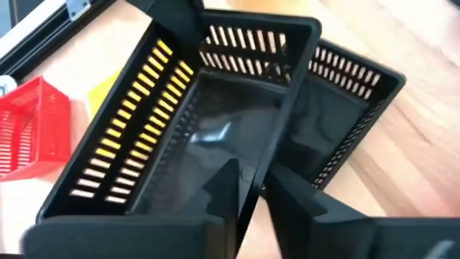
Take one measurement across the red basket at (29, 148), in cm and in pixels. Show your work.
Physical span ≈ 16.0 cm
Edge pixels: (35, 78), (35, 176)
Span in the image = 176 − 78 = 98 px
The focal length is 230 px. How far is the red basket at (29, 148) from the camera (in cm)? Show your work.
Distance = focal length × physical span ÷ span in the image = 230 × 16.0 ÷ 98 = 37.6 cm
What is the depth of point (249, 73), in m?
0.160
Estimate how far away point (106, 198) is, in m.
0.147
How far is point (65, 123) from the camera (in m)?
0.389
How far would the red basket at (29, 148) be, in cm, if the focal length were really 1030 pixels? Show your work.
Distance = focal length × physical span ÷ span in the image = 1030 × 16.0 ÷ 98 = 168.2 cm
